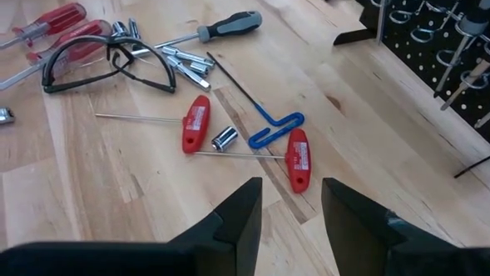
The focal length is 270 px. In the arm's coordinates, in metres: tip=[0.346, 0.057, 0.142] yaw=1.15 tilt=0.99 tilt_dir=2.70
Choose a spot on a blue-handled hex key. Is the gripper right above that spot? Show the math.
Blue-handled hex key: pixel (296, 117)
Spot straight below the gripper: (272, 264)
Error right in the picture ≈ 0.030 m
Error up in the picture ≈ 0.166 m
Picture right, in the arm's axes = (cos(yaw), sin(yaw)) = (cos(1.15), sin(1.15)) = (0.408, 0.913)
Picture up, in the arm's axes = (-sin(yaw), cos(yaw)) = (-0.913, 0.408)
Move = error right · picture right + error up · picture up = 0.030 · (0.408, 0.913) + 0.166 · (-0.913, 0.408) = (-0.139, 0.095) m
Goal = tip + move = (0.346, 0.057) + (-0.139, 0.095) = (0.207, 0.152) m
Length of the move = √((-0.139)² + 0.095²) = 0.168 m
Lined up (within 0.02 m)? 0.168 ≥ 0.02, so no
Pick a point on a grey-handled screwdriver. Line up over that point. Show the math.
Grey-handled screwdriver: pixel (245, 21)
Spot straight below the gripper: (272, 264)
Error right in the picture ≈ -0.041 m
Error up in the picture ≈ 0.328 m
Picture right, in the arm's axes = (cos(yaw), sin(yaw)) = (cos(1.15), sin(1.15)) = (0.408, 0.913)
Picture up, in the arm's axes = (-sin(yaw), cos(yaw)) = (-0.913, 0.408)
Move = error right · picture right + error up · picture up = -0.041 · (0.408, 0.913) + 0.328 · (-0.913, 0.408) = (-0.316, 0.096) m
Goal = tip + move = (0.346, 0.057) + (-0.316, 0.096) = (0.030, 0.153) m
Length of the move = √((-0.316)² + 0.096²) = 0.330 m
Lined up before moving (within 0.02 m)? 0.330 ≥ 0.02, so no
